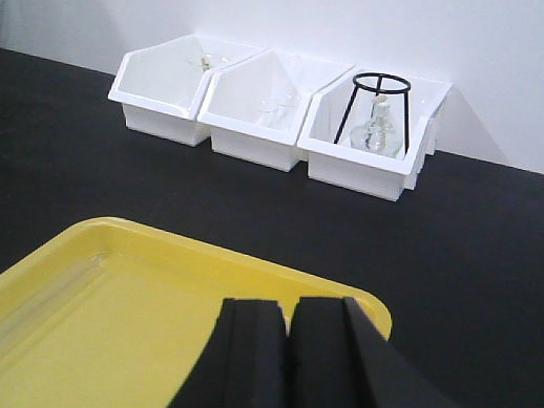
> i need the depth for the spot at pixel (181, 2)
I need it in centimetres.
94.7 cm
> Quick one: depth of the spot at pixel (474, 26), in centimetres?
75.0 cm
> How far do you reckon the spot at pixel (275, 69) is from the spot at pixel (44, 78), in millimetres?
476 mm
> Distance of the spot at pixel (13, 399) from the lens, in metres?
0.394 m
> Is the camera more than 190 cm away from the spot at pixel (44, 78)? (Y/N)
N
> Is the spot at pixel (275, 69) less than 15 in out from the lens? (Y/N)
N
